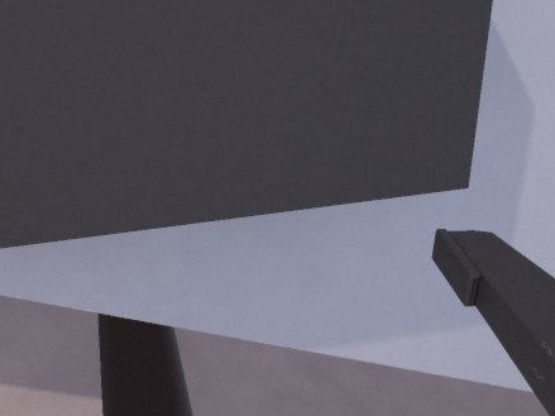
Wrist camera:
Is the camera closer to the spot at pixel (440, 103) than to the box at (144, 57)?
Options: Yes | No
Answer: No
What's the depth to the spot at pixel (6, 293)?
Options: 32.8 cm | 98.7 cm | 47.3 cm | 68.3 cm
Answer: 32.8 cm
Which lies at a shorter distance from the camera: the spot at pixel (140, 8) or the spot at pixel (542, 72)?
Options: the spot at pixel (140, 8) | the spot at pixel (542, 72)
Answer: the spot at pixel (140, 8)
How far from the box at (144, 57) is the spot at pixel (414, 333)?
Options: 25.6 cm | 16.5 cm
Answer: 25.6 cm
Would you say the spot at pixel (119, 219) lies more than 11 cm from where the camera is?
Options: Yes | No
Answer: Yes
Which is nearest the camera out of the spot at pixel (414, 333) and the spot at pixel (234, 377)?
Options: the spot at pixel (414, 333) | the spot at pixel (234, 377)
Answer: the spot at pixel (414, 333)
